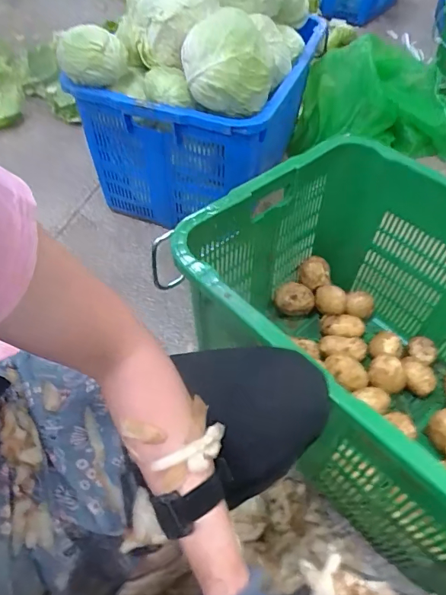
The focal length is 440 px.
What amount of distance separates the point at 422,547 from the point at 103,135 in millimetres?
993

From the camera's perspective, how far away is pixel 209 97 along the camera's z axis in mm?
853

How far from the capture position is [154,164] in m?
1.025

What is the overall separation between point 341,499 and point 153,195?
79.9cm

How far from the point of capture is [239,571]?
336 mm

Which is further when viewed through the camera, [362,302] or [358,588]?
[362,302]

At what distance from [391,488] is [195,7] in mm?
940

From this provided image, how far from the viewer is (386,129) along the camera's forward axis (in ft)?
4.957

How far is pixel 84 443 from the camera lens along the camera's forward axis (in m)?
0.411

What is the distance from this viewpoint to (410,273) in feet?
2.970

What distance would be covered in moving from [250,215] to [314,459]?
0.425 m

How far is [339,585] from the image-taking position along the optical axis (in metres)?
0.416

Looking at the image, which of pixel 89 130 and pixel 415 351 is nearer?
pixel 415 351

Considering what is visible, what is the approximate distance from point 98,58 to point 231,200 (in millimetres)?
477

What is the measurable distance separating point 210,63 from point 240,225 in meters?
0.313

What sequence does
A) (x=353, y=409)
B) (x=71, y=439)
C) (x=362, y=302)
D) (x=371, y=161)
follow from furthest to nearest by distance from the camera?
(x=362, y=302), (x=371, y=161), (x=353, y=409), (x=71, y=439)

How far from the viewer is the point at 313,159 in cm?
80.1

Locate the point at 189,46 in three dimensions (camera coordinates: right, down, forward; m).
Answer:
(-0.063, -0.467, 0.812)

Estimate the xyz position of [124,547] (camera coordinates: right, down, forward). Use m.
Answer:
(-0.084, 0.213, 0.372)

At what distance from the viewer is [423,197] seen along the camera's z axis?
801 mm

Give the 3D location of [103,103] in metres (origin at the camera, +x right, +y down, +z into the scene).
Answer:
(-0.259, -0.419, 0.942)

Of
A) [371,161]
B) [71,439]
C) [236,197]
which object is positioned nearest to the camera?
[71,439]

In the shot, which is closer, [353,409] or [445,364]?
[353,409]
